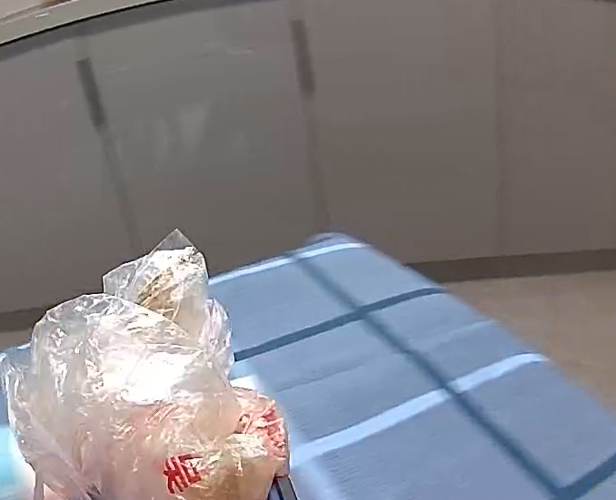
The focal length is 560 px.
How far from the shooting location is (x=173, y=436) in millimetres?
100

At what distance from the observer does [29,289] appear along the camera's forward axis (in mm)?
1291

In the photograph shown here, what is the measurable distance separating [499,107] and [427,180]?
0.786 feet

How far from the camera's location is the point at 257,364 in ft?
1.266

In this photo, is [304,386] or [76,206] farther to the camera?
[76,206]

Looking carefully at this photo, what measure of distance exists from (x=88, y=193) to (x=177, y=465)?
120.3 centimetres

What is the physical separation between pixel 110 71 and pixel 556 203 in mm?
1056

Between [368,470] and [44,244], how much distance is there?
1.160m

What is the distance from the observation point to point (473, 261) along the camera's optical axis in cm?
135.7

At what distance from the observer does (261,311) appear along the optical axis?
443 millimetres

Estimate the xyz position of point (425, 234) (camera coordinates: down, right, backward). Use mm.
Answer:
(-42, 278, -1310)

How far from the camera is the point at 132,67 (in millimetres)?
1081

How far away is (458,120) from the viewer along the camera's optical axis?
1187 millimetres

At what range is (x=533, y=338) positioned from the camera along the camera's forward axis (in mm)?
1187

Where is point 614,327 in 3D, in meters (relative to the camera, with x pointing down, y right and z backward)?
(0.143, 0.747, -1.199)

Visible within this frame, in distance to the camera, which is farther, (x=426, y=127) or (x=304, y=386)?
(x=426, y=127)

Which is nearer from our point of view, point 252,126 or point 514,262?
point 252,126

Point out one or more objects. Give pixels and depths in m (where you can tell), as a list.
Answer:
- crumpled clear plastic bag (153, 398)
- blue checked table (416, 380): 0.359 m
